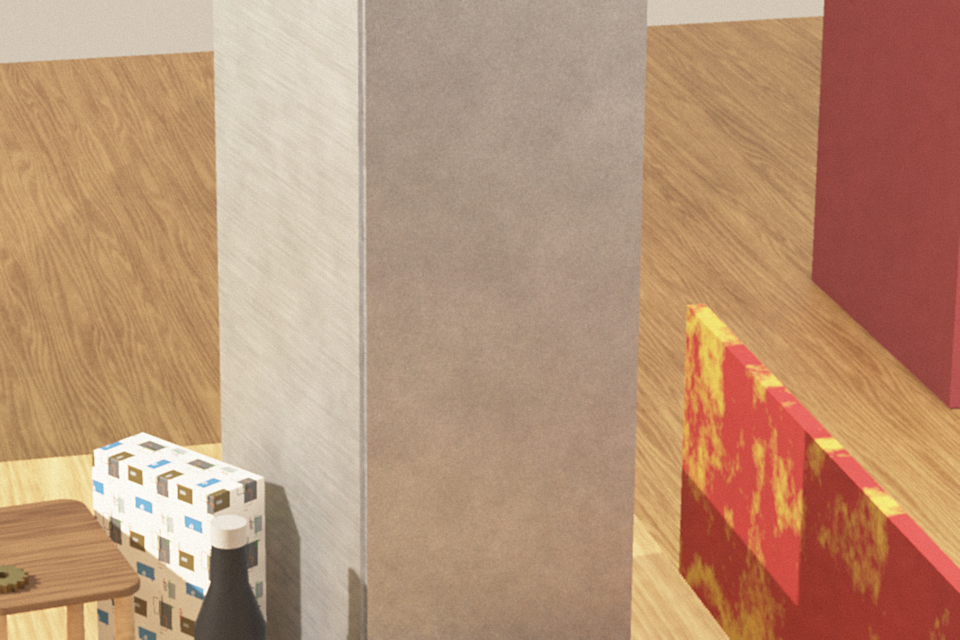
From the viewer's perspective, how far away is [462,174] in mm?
2586

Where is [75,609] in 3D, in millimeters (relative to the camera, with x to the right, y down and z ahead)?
(-358, 256, 2883)

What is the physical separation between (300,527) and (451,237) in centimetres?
33.0

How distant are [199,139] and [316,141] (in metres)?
4.100

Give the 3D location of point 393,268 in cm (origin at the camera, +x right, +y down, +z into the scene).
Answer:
(-6.9, -4.1, 258.5)

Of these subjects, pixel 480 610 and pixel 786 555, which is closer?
pixel 480 610

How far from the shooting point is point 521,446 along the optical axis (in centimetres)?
268.9

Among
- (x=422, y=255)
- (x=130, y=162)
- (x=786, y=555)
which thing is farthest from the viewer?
(x=130, y=162)

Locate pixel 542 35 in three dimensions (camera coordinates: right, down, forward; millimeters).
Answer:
(49, -225, 2578)

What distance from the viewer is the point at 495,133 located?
2587mm

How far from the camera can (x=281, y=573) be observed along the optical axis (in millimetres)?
2840

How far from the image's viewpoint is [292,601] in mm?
2824

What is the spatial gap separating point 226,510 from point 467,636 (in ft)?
0.768

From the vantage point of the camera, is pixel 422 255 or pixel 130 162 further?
pixel 130 162

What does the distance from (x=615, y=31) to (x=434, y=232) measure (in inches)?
8.53

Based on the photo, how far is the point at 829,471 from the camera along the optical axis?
312.3cm

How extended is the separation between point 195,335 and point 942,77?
1.349 metres

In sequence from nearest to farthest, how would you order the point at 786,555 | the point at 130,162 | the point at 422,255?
the point at 422,255 → the point at 786,555 → the point at 130,162

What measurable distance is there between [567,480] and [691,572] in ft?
2.920

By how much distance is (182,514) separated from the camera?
2.789 meters

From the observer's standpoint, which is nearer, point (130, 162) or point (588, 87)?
point (588, 87)

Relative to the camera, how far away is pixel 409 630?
2698 mm

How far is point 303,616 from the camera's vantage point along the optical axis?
2.804 m
